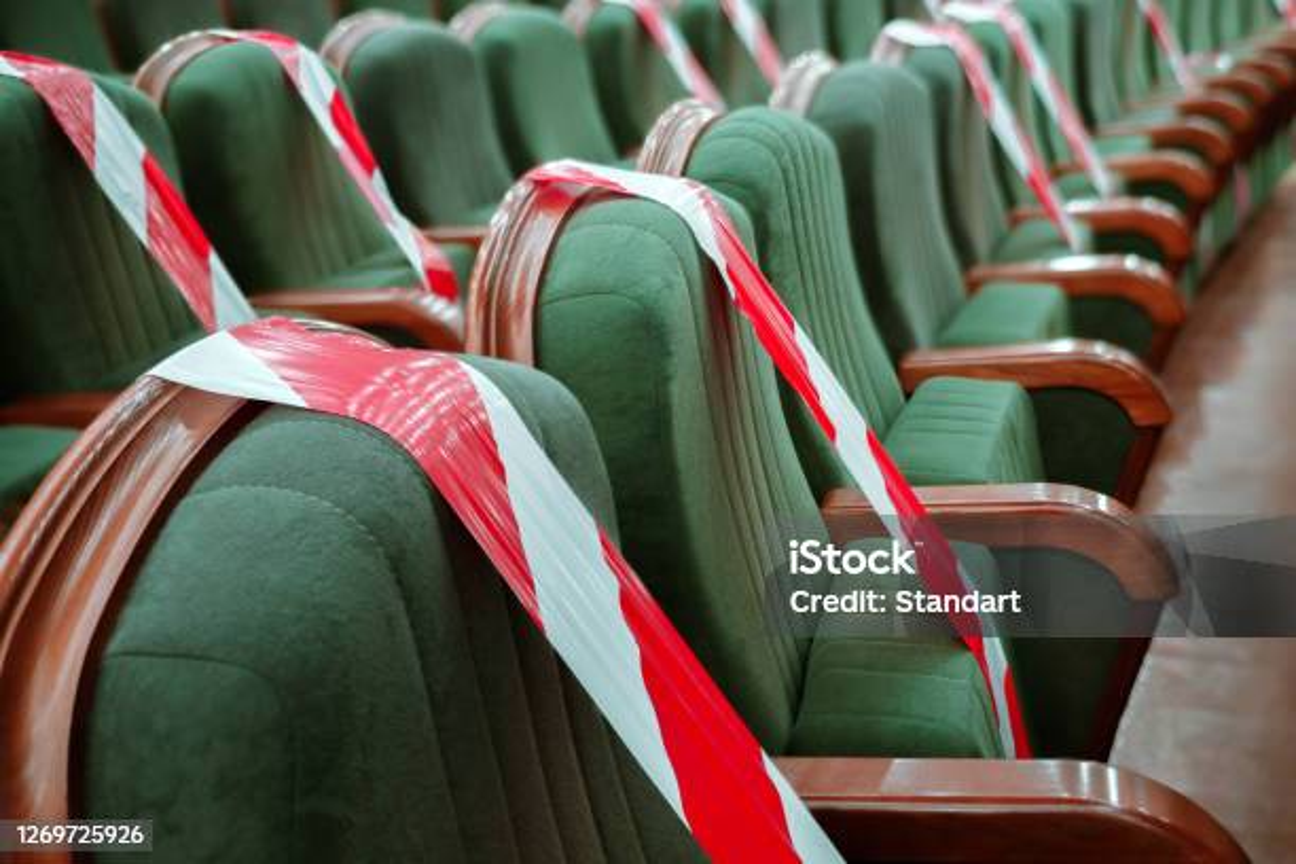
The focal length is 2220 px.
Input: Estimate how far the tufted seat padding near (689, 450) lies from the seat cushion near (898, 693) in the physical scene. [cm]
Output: 40.0 centimeters.
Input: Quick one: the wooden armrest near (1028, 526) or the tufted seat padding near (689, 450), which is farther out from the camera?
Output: The wooden armrest.
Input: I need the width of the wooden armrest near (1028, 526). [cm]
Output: 7.4 centimeters.
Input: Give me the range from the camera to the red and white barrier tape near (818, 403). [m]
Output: 2.365 meters.
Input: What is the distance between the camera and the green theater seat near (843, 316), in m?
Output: 2.917 meters.
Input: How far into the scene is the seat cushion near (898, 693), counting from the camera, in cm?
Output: 235.3 centimeters.
